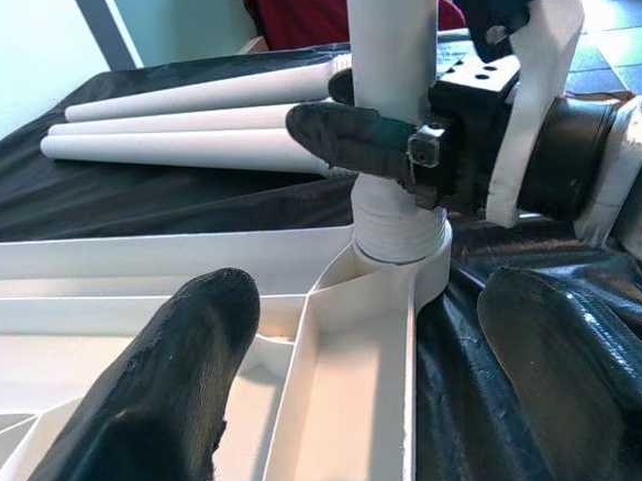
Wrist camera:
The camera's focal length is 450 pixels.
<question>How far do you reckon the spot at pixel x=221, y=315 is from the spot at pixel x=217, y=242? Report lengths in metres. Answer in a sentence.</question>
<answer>It's about 0.233 m.</answer>
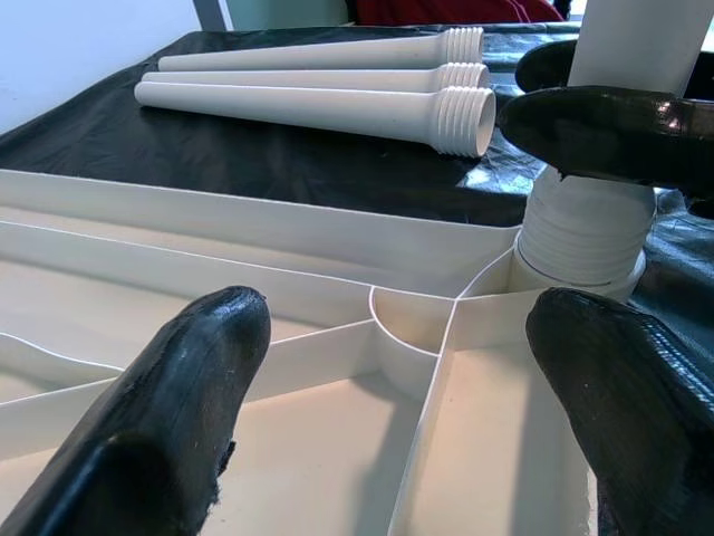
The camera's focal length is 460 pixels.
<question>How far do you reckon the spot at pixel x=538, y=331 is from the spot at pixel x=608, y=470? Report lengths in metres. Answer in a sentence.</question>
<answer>It's about 0.033 m.</answer>
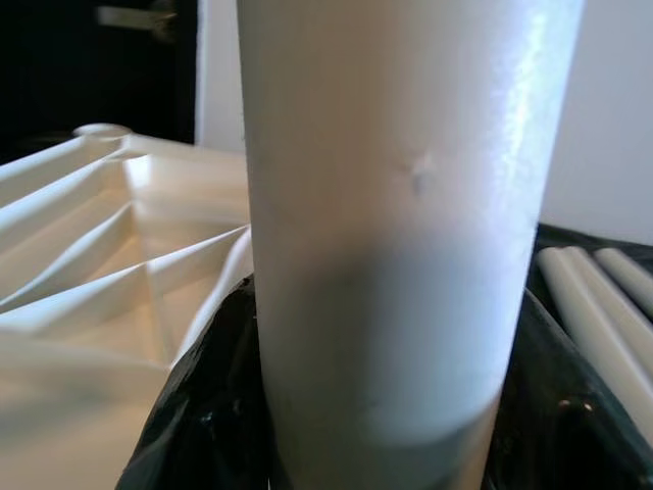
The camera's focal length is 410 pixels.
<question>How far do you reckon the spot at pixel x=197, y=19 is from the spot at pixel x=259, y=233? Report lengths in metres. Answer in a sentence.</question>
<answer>It's about 0.610 m.</answer>
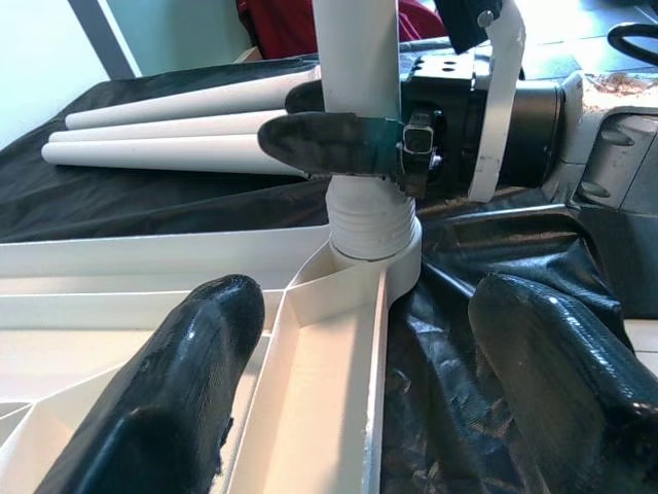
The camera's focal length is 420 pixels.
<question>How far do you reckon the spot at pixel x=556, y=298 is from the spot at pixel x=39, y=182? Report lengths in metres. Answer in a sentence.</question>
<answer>It's about 0.607 m.</answer>
